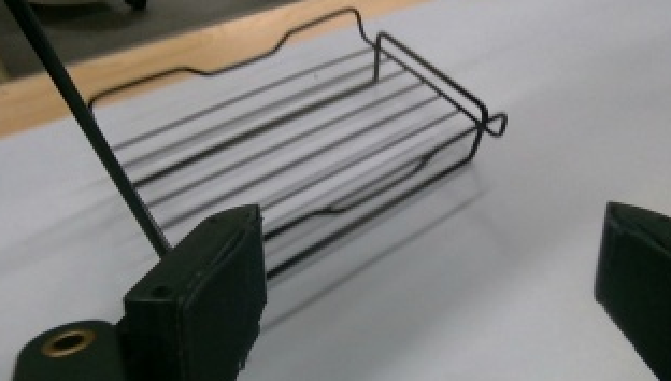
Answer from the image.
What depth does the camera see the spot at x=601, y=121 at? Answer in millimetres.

342

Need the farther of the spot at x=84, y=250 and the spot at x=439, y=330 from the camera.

spot at x=84, y=250

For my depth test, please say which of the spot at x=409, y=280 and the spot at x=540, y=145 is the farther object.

spot at x=540, y=145

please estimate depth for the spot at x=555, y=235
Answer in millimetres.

270

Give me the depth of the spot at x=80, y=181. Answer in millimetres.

304

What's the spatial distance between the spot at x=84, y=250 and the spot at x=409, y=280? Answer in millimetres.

179

